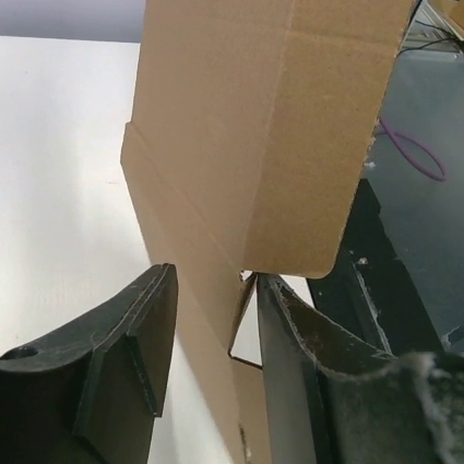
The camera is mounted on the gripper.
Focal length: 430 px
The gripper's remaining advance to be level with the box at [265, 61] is 1 in.
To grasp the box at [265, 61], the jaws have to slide right.
